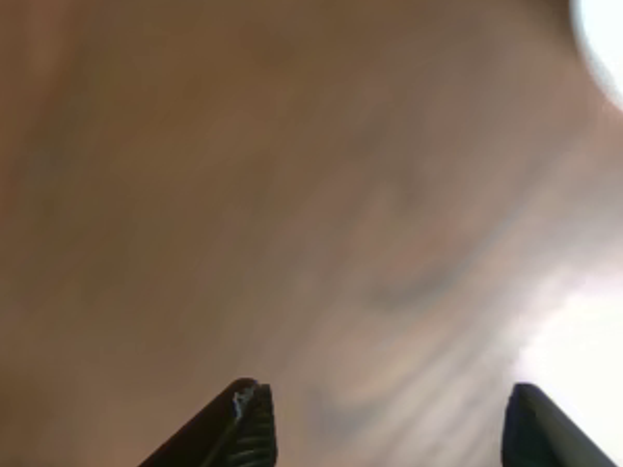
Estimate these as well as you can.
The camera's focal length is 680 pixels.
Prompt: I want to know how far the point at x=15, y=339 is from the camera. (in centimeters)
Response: 36.4

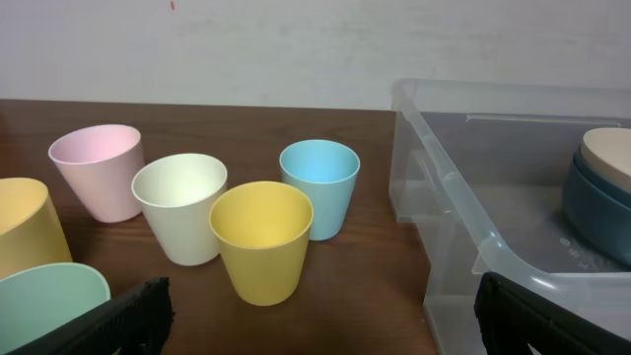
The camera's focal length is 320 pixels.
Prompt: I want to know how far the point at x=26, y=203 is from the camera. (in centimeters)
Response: 25.8

